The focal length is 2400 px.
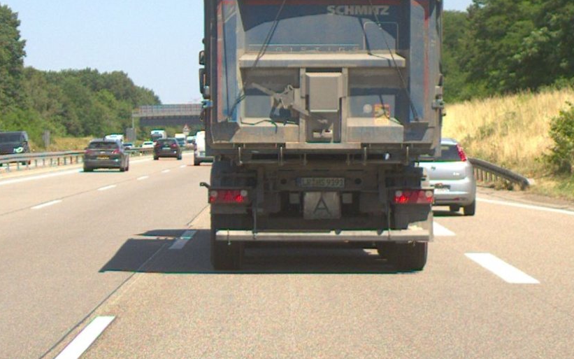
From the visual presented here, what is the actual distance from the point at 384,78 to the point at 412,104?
405 mm

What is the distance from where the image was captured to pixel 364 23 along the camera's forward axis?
24528mm

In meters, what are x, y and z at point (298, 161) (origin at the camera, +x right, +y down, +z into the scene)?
(0.12, -0.19, 24.74)

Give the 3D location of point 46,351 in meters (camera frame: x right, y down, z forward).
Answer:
(-1.70, 1.20, 16.88)

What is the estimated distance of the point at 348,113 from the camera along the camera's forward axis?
80.5 ft

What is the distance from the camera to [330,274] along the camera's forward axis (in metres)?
26.0

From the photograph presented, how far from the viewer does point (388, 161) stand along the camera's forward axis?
2714 centimetres

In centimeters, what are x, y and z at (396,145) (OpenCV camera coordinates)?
(112, -34, 2458)

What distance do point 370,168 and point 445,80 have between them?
136 centimetres

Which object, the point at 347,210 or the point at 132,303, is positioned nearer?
the point at 132,303

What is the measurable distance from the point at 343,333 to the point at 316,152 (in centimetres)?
625

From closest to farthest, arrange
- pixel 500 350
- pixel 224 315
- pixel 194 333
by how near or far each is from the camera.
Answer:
pixel 500 350
pixel 194 333
pixel 224 315

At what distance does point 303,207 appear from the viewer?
25.9 m

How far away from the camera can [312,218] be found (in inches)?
1066

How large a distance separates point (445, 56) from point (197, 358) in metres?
8.72

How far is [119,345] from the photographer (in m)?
17.4

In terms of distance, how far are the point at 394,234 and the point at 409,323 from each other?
20.1 ft

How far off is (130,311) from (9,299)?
180 cm

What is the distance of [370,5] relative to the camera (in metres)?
24.5

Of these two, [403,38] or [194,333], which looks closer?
[194,333]

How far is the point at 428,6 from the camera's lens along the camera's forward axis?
24.6 m

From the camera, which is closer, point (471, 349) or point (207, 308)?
point (471, 349)

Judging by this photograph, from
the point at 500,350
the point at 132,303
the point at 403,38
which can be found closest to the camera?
the point at 500,350
